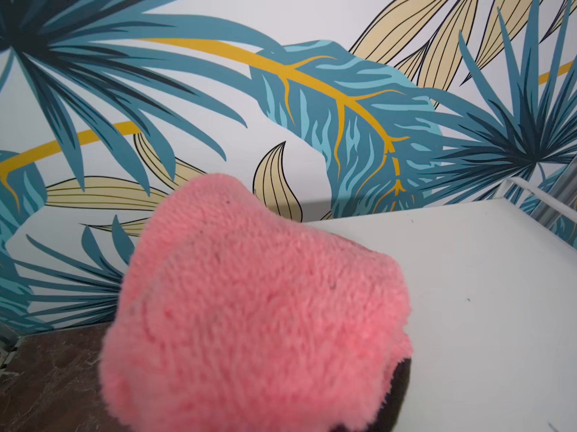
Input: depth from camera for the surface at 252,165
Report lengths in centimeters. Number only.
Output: 38
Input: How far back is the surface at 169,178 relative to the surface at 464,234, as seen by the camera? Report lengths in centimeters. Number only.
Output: 15
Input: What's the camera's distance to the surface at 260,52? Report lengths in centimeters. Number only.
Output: 30
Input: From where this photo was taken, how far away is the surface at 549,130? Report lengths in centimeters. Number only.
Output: 45
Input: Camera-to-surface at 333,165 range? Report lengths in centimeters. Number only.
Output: 41
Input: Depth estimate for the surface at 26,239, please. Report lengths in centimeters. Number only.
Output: 38
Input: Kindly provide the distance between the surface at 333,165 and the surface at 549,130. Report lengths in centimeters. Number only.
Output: 42
